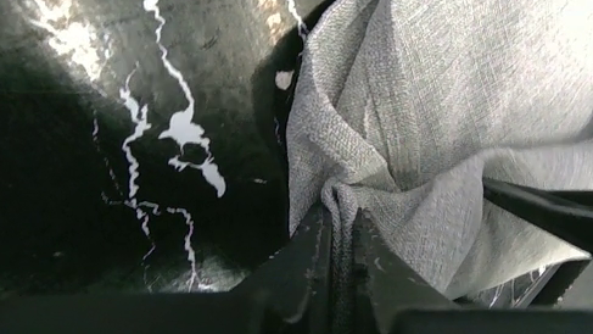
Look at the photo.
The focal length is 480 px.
How far do the arm's fingertips sit from the cloth at (457, 66) (centimetres)? Use a full sentence.
From the fingertips, the distance to the cloth at (457, 66) comes to 7.5 centimeters.

